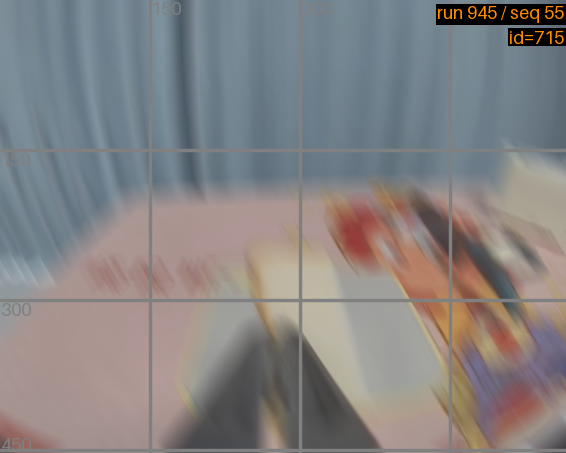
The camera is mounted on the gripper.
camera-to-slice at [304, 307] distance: 9.5 cm
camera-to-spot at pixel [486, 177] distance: 126.5 cm
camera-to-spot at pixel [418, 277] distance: 33.6 cm
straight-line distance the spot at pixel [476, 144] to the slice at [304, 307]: 163.9 cm
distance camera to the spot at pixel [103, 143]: 94.0 cm
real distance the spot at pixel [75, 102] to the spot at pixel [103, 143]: 26.4 cm
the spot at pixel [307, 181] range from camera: 116.3 cm
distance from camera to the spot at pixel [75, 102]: 83.2 cm
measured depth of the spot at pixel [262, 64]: 89.9 cm
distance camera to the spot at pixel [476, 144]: 116.5 cm
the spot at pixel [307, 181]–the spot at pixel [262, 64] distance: 57.4 cm
